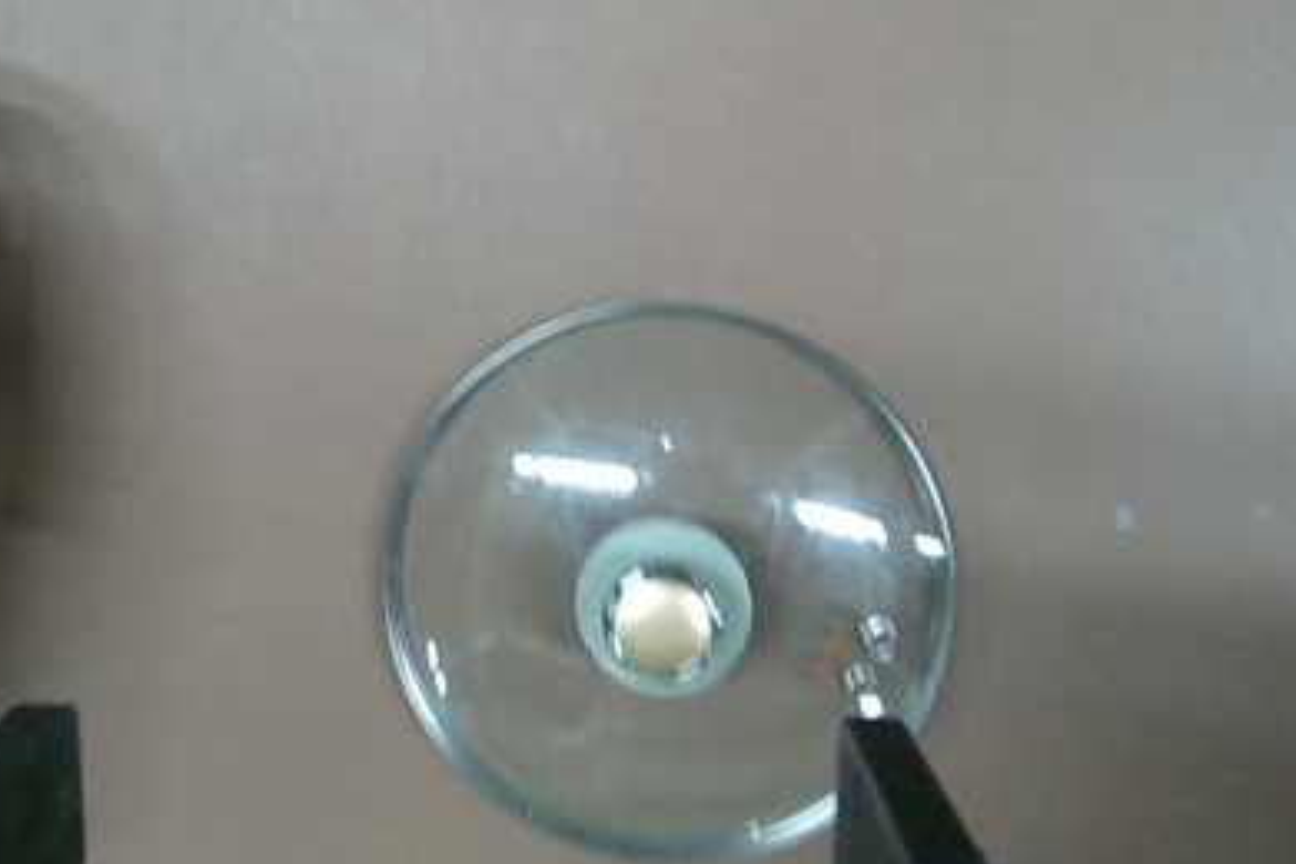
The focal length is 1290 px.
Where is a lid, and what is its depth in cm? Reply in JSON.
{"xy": [669, 543], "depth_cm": 51.2}
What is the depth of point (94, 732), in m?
0.58
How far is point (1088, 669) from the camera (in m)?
0.53
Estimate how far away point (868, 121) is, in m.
0.53
